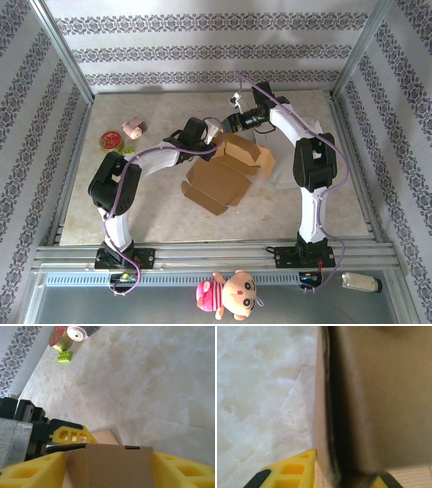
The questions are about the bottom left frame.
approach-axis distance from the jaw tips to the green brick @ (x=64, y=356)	38.6 cm
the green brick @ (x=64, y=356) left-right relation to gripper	Left
